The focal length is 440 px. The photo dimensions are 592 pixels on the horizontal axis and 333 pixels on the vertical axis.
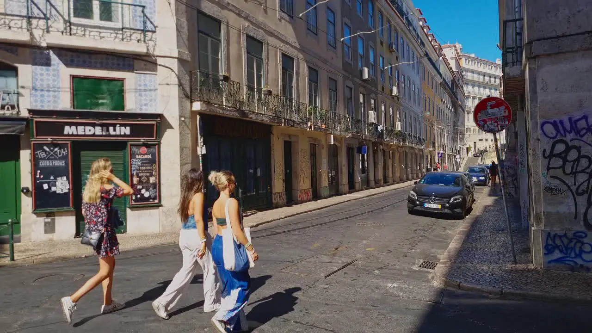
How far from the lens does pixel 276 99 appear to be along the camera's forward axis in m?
18.0

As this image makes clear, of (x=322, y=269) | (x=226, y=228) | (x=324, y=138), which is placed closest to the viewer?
(x=226, y=228)

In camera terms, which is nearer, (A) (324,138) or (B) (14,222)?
(B) (14,222)

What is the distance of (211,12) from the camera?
14.6 meters

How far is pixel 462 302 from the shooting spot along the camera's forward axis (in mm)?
5742

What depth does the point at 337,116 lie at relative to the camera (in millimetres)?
24328

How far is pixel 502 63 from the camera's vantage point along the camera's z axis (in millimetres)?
10523

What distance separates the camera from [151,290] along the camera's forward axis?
6.13 metres

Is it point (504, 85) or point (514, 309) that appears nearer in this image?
point (514, 309)

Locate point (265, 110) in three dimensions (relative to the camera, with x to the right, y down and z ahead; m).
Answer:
(-1.21, -2.19, 17.16)

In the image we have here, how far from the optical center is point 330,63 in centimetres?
2416

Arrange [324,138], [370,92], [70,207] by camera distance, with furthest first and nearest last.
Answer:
[370,92]
[324,138]
[70,207]

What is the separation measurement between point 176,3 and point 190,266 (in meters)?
10.2

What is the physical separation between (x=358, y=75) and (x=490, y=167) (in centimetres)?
1138

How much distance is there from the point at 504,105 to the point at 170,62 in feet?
30.5

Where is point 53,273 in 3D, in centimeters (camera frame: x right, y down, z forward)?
(-410, 181, 737)

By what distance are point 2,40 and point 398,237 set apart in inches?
432

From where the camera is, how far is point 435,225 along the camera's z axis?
12.7 metres

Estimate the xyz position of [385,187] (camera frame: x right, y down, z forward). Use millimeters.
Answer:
(6607, 1527, 32344)

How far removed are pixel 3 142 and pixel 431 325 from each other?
11.3 m

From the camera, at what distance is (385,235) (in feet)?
35.9

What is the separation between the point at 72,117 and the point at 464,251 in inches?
403

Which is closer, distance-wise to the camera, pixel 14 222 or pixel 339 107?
pixel 14 222
